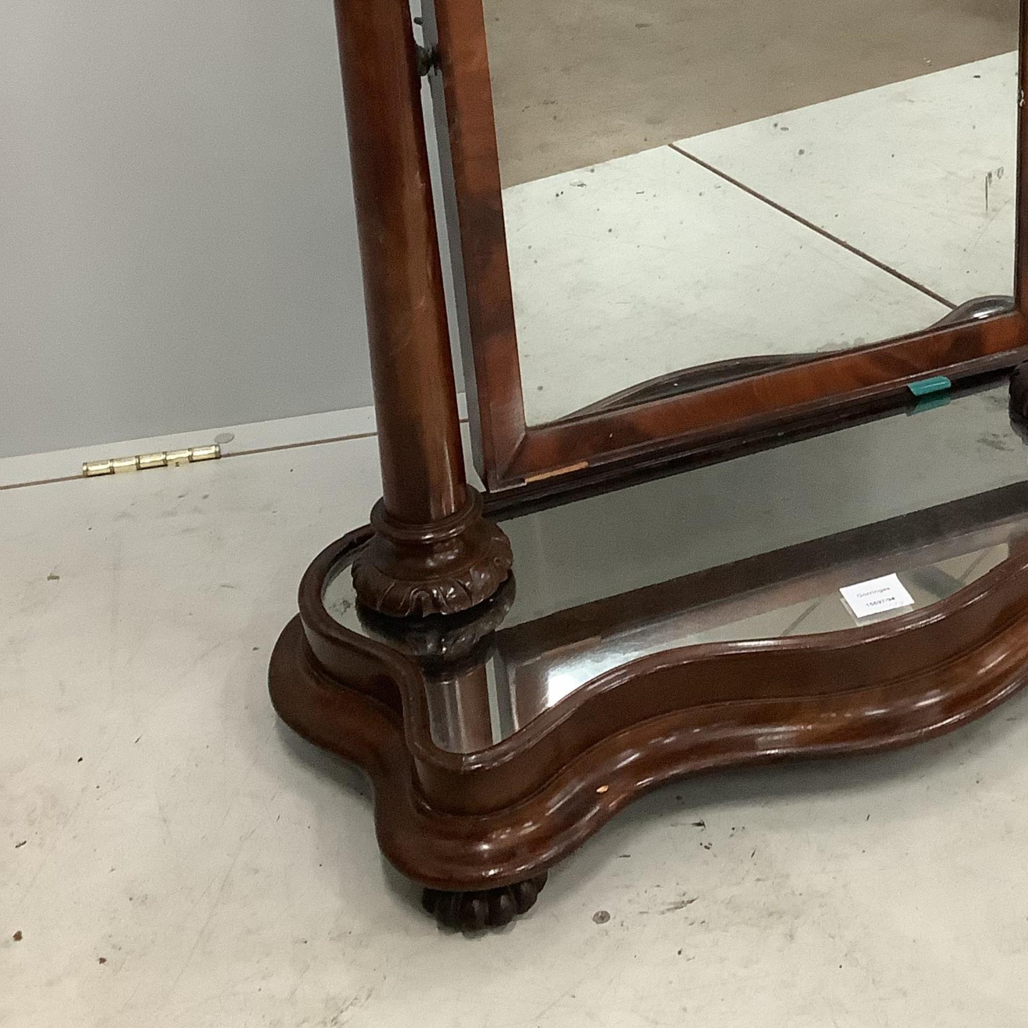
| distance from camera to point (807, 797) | 1.60 metres. |
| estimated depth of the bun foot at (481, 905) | 1.51 metres. |
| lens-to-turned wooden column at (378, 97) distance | 1.51 metres. |
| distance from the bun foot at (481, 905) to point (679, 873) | 0.12 metres. |
